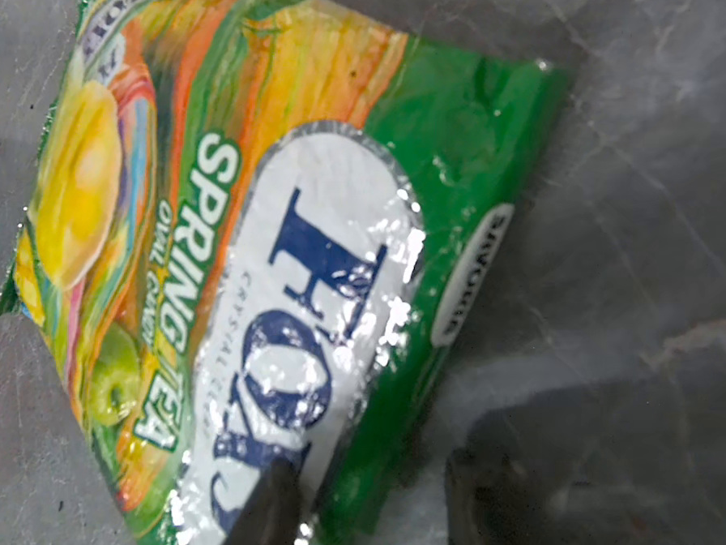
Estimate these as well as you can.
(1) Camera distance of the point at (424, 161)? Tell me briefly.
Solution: I'd say 7.9 cm.
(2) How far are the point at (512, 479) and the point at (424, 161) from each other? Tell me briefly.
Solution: Looks like 5.2 cm.
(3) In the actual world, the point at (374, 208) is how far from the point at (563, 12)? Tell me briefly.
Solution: Around 4.3 cm, point to point.
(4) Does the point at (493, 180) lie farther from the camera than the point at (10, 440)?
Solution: No
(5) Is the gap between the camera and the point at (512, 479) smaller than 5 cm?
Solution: No
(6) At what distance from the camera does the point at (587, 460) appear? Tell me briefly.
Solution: Maybe 8.9 cm.
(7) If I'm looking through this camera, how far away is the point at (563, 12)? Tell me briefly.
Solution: I'd say 8.4 cm.
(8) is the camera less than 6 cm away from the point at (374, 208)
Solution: No
